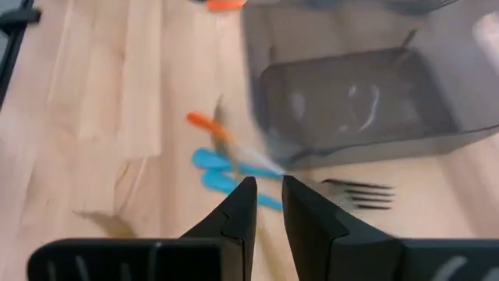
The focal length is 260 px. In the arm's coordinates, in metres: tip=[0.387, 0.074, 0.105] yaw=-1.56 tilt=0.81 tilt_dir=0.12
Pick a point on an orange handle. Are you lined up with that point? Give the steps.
Orange handle: pixel (196, 117)
Going straight down, the gripper lands at: (276, 223)
Error right in the picture ≈ -0.078 m
Error up in the picture ≈ 0.106 m
Picture right, in the arm's axes = (cos(yaw), sin(yaw)) = (cos(-1.56), sin(-1.56)) = (0.011, -1.000)
Picture up, in the arm's axes = (-sin(yaw), cos(yaw)) = (1.000, 0.011)
Move = error right * picture right + error up * picture up = -0.078 * (0.011, -1.000) + 0.106 * (1.000, 0.011) = (0.105, 0.079) m
New position = tip + move = (0.387, 0.074) + (0.105, 0.079) = (0.492, 0.153) m
Distance to move = sqrt(0.105^2 + 0.079^2) = 0.131 m
Lined up (within 0.02 m)? 0.131 >= 0.02, so no
